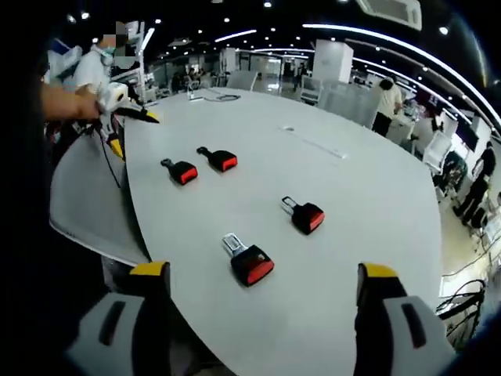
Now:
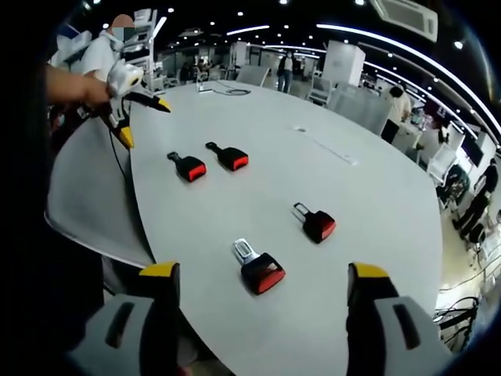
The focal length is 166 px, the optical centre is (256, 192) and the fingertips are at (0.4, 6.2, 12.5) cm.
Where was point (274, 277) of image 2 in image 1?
[263, 268]
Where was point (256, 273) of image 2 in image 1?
[245, 265]
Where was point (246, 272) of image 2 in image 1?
[236, 264]
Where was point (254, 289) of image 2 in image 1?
[244, 280]
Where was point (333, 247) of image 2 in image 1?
[322, 238]
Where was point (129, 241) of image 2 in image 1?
[127, 242]
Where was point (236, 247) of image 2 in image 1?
[226, 241]
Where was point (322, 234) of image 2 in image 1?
[311, 225]
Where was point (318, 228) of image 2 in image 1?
[307, 219]
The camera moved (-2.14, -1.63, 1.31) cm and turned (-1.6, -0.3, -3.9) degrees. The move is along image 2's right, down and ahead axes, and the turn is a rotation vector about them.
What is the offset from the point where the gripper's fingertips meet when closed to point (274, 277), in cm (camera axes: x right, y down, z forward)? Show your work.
In image 1: (263, 268)
Lens distortion: too large to triangulate
Estimated depth ≈ 20.2 cm
Right of the camera ≈ 2.5 cm
Down from the camera ≈ 11.5 cm
Offset = (right, down, depth) - fingertips = (2.5, 11.5, 20.2) - (0.4, 6.2, 12.5) = (2.1, 5.3, 7.7) cm
Would closing now pinch that exact spot? no
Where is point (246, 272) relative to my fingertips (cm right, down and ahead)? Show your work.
In image 1: (236, 264)
Lens distortion: too large to triangulate
Estimated depth ≈ 20.5 cm
Right of the camera ≈ -1.2 cm
Down from the camera ≈ 10.7 cm
Offset = (right, down, depth) - fingertips = (-1.2, 10.7, 20.5) - (0.4, 6.2, 12.5) = (-1.6, 4.5, 8.0) cm
Would closing now pinch that exact spot? no
